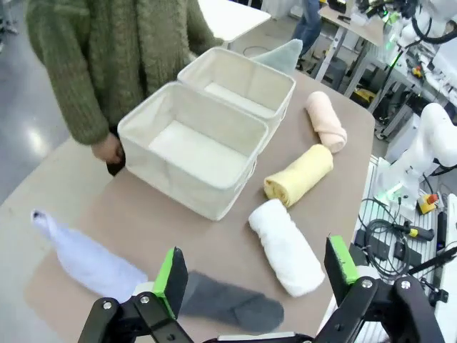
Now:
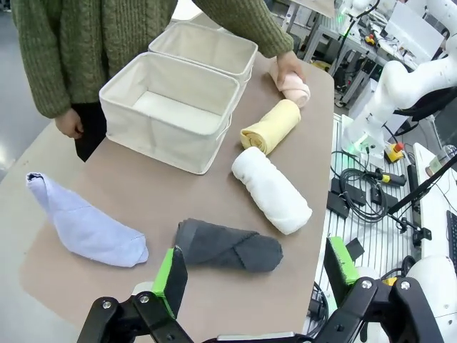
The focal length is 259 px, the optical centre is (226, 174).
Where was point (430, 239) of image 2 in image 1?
[445, 301]
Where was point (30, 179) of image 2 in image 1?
[34, 216]
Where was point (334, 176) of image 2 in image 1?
[360, 226]
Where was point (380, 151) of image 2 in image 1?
[413, 202]
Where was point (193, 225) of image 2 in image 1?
[195, 280]
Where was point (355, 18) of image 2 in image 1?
[403, 48]
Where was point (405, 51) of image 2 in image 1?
[451, 87]
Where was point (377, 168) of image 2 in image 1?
[406, 220]
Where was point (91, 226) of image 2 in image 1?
[93, 267]
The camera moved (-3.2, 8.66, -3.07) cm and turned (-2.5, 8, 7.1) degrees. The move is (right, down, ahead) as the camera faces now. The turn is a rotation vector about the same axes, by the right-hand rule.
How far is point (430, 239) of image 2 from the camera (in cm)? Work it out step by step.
Same point in image 1: (445, 301)
Lens distortion: too large to triangulate
Depth ~ 76.1 cm
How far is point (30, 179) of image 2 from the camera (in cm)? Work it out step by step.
Same point in image 1: (34, 216)
Lens distortion: too large to triangulate
Depth ~ 31.9 cm
